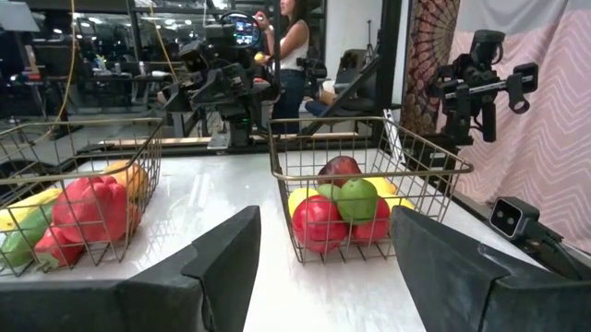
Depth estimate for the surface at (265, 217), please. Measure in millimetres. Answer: 445 millimetres.
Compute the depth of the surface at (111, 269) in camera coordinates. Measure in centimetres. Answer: 33.7 centimetres.
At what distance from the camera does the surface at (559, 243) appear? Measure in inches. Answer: 15.3 inches.
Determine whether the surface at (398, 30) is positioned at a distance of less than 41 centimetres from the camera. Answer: No.
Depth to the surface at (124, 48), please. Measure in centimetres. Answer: 350.9 centimetres.
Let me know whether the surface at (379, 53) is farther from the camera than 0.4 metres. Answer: Yes.
